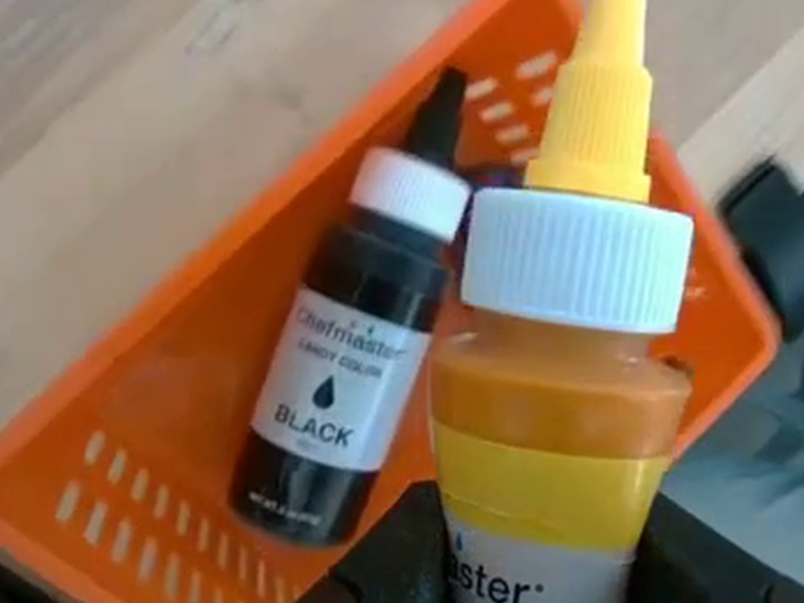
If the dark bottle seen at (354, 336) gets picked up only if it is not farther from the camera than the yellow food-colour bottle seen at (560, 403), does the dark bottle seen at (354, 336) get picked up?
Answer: no
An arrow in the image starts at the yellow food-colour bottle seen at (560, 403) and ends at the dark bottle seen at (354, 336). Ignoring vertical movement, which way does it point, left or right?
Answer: left
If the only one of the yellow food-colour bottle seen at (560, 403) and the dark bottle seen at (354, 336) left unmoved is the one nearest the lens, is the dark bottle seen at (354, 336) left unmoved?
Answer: no
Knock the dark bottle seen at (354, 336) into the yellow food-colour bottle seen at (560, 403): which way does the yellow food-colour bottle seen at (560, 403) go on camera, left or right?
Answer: right
